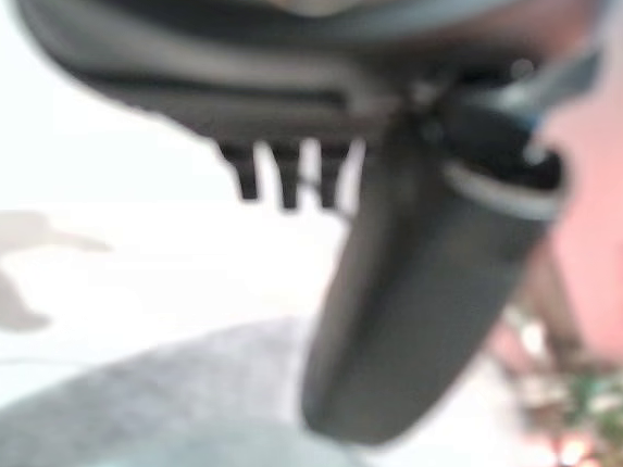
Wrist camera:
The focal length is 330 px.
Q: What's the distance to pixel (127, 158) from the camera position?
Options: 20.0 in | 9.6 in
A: 20.0 in
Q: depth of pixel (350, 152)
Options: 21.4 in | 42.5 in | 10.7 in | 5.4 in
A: 5.4 in
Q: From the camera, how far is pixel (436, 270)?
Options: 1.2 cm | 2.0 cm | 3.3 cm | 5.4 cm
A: 5.4 cm
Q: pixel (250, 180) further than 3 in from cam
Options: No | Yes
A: Yes
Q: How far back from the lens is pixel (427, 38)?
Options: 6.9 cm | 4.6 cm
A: 4.6 cm
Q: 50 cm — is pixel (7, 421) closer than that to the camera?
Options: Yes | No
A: Yes
